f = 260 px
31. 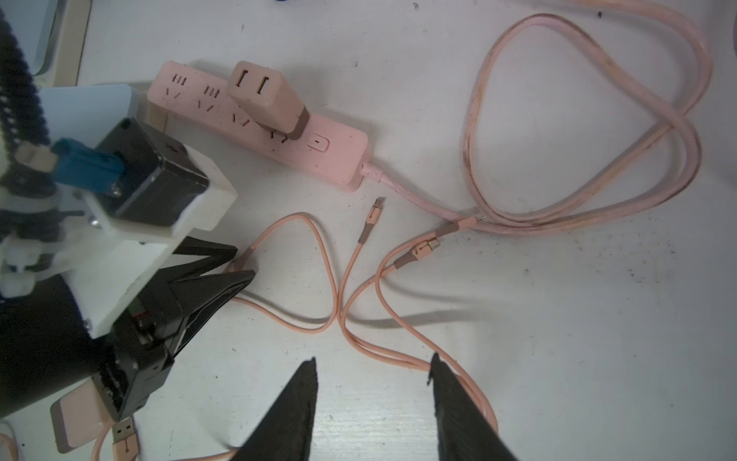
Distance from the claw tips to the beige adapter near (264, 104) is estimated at 16.7cm.
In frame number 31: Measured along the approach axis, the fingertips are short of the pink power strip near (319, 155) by 14.9cm.
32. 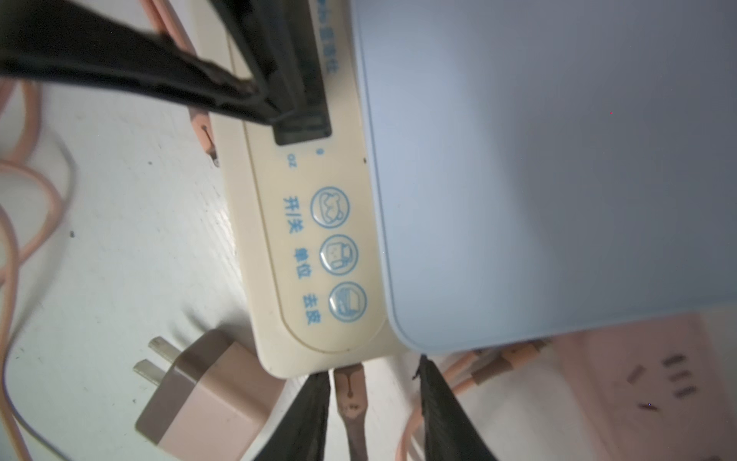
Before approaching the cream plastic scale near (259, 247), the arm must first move 3.5cm left and 4.7cm up.
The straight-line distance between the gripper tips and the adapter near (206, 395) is 6.8cm.
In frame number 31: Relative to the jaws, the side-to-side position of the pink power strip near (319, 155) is 4.3cm left.
